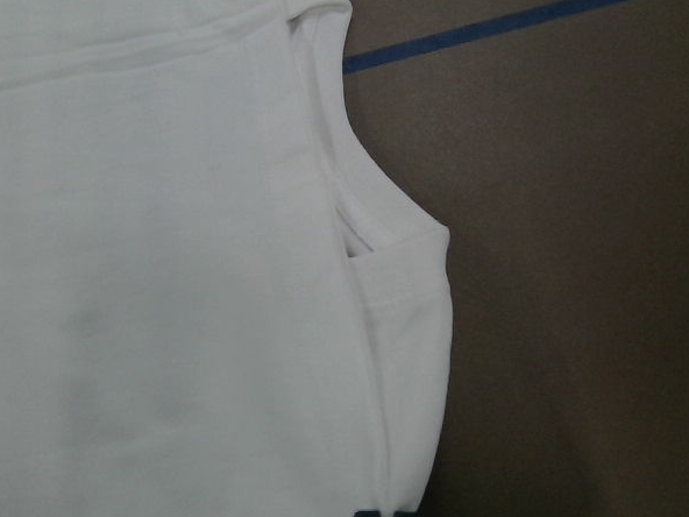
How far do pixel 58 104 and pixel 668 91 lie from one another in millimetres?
302

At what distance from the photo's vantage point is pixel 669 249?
0.723 ft

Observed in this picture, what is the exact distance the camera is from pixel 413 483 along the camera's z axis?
0.17 m

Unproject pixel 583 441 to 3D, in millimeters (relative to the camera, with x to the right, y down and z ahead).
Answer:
(87, 67, 198)

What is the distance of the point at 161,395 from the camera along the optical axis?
8.52 inches

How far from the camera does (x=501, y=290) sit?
0.22 m

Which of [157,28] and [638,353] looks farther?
[157,28]

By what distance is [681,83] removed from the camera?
0.25m

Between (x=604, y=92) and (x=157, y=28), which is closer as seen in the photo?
(x=604, y=92)

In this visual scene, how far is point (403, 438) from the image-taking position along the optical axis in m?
0.18

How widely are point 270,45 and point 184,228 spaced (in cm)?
10.6

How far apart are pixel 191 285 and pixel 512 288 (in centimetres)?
13.5

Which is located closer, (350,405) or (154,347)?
(350,405)

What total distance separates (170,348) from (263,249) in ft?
0.18

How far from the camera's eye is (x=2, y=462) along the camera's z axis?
21.4 cm

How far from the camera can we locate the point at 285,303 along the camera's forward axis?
220 mm

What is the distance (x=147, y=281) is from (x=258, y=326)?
5.7 cm

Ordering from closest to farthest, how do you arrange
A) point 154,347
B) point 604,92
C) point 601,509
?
point 601,509 < point 154,347 < point 604,92

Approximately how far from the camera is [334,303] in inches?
8.30

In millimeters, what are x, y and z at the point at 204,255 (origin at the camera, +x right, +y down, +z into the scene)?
(-62, -1, 237)

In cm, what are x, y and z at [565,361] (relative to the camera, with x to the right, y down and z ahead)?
(8.5, 4.0, 20.8)

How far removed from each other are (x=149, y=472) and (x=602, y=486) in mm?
167

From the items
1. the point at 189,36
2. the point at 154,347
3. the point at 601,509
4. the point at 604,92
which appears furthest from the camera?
the point at 189,36
